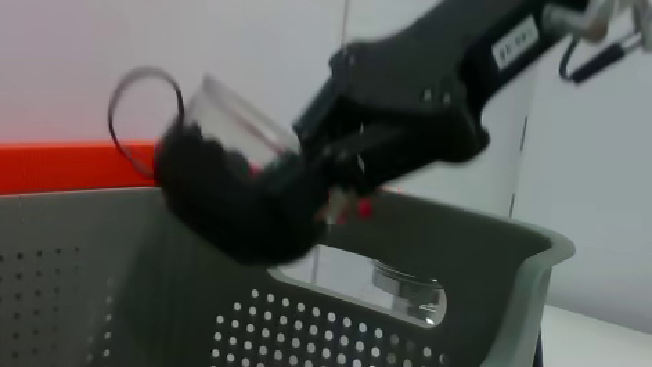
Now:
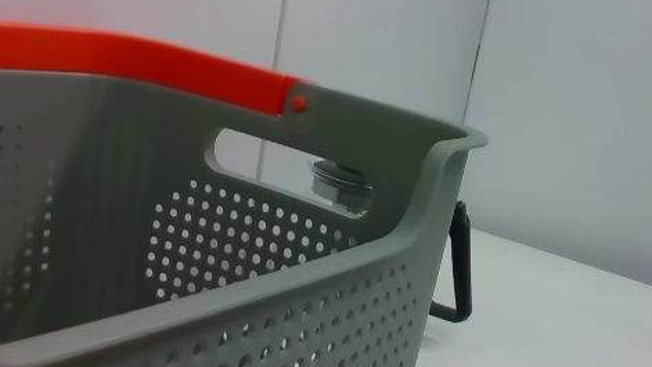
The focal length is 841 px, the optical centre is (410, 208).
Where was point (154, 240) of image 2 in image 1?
[216, 352]
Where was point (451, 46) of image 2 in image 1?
[499, 117]
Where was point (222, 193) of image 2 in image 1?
[285, 302]
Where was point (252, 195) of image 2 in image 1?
[317, 304]
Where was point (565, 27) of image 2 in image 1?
[614, 91]
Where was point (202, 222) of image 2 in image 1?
[266, 333]
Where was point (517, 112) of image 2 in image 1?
[568, 180]
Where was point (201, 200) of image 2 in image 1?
[264, 309]
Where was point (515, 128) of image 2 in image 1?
[568, 196]
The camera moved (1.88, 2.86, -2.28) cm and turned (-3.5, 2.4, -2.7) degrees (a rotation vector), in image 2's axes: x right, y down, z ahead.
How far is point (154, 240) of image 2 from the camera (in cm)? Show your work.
Same point in image 1: (216, 352)
Lens distortion: small
With the camera's turn undone = (216, 352) rotated by (3.5, -2.4, 2.7) degrees = (175, 291)
Disparity in y = 291 − 240 = 51 px
Pixels from centre = 291 − 208 = 83 px
Depth = (focal length × move down − pixels from centre × move ahead) / disparity = (841 × 2.86 − 83 × (-2.28)) / 51 = (2405.26 − (-189.24)) / 51 = 2594.5 / 51 = 50.9 cm
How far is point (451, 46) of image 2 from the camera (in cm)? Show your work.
Same point in image 1: (499, 117)
Lens distortion: small
With the camera's turn undone = (499, 117) rotated by (3.5, -2.4, 2.7) degrees = (470, 69)
Disparity in y = 69 − 46 = 23 px
Pixels from centre = 69 − 208 = -139 px
Depth = (focal length × move down − pixels from centre × move ahead) / disparity = (841 × 2.86 − (-139) × (-2.28)) / 23 = (2405.26 − 316.92) / 23 = 2088.34 / 23 = 90.8 cm
